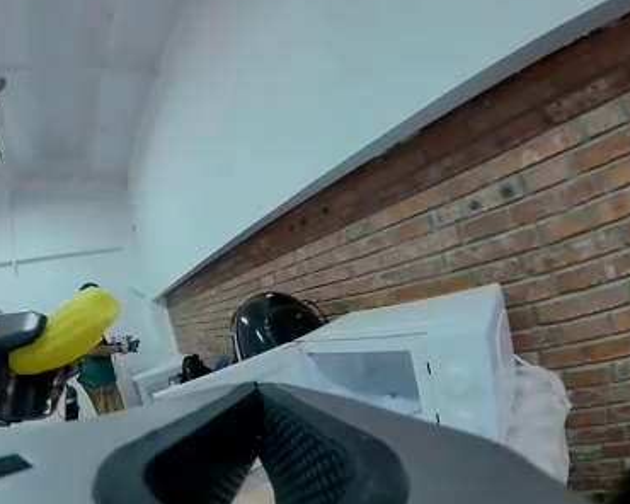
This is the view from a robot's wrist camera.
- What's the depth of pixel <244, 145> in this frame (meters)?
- 0.916 meters
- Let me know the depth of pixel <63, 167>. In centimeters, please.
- 190.1 centimeters
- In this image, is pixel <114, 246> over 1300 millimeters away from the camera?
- yes
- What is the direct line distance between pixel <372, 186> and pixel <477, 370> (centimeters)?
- 56.2 centimeters
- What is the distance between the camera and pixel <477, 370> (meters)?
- 0.333 meters
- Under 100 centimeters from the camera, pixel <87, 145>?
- no
